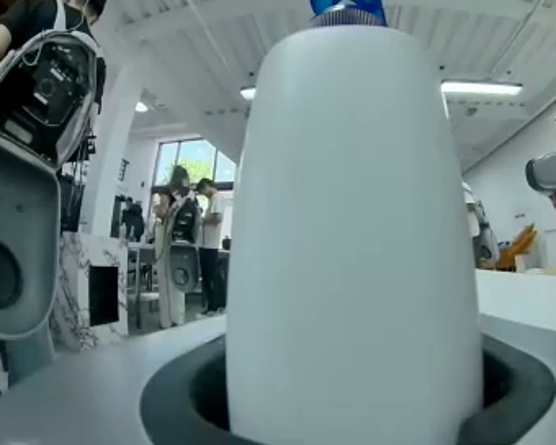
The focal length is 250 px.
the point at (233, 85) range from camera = 10 feet.
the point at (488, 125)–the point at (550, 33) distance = 6 feet.
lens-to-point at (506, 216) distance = 11 feet.
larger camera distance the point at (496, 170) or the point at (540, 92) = The point at (496, 170).
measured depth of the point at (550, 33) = 3 feet.
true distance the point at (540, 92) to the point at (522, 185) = 6 feet.
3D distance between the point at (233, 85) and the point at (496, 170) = 17 feet.
